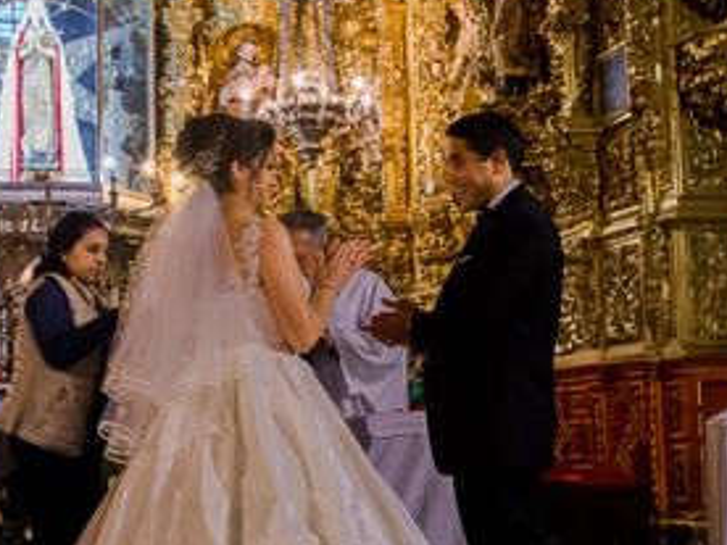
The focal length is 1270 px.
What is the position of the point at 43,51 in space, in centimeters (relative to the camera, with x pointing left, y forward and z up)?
(339, 1335, 234)

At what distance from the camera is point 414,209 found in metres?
12.9

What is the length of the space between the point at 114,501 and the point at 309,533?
502mm

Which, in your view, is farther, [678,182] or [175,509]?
[678,182]

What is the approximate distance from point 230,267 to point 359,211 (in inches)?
384

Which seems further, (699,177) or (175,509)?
(699,177)

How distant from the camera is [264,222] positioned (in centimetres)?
350

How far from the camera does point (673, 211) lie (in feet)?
28.8

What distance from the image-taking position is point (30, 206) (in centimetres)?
1222

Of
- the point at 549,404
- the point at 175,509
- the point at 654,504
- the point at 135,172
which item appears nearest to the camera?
the point at 175,509

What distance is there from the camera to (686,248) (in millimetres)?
8775

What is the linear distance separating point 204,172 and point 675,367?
584cm

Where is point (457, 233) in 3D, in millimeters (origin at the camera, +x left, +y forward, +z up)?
(-885, 12361, 373)

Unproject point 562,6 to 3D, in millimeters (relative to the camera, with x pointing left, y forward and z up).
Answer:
(-1509, 10045, 2033)

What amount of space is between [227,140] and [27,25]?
1060 cm

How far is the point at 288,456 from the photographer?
10.4 feet

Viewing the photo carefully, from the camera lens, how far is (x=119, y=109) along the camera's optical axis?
13477 millimetres

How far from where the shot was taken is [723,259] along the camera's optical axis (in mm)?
8800

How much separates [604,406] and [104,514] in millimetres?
6748

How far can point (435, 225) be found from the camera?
1263 centimetres

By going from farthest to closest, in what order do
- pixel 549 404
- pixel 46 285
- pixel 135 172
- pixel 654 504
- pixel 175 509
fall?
pixel 135 172 → pixel 654 504 → pixel 46 285 → pixel 549 404 → pixel 175 509

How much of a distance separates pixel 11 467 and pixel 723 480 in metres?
3.11

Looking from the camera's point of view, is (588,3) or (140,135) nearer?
(588,3)
